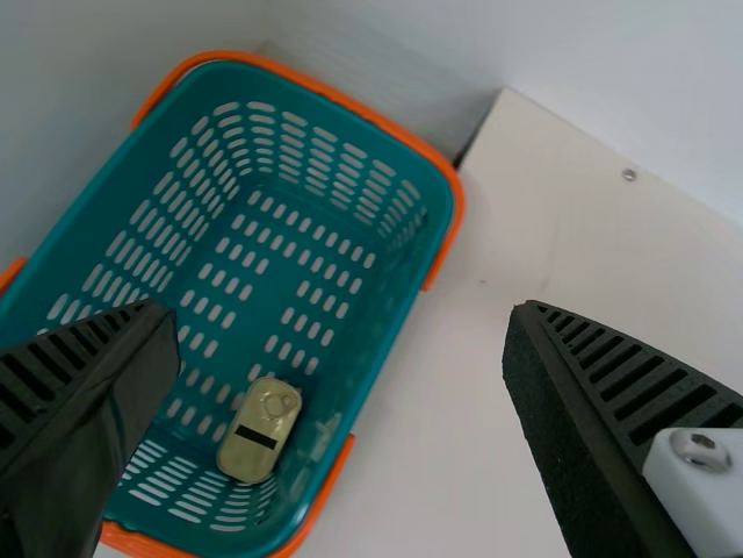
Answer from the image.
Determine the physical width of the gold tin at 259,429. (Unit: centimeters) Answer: Somewhere near 5.5 centimeters.
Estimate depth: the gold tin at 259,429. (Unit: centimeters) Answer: Estimated at 45.7 centimeters.
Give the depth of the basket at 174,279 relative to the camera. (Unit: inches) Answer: Roughly 20.0 inches.
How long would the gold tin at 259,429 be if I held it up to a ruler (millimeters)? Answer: About 103 millimeters, I think.
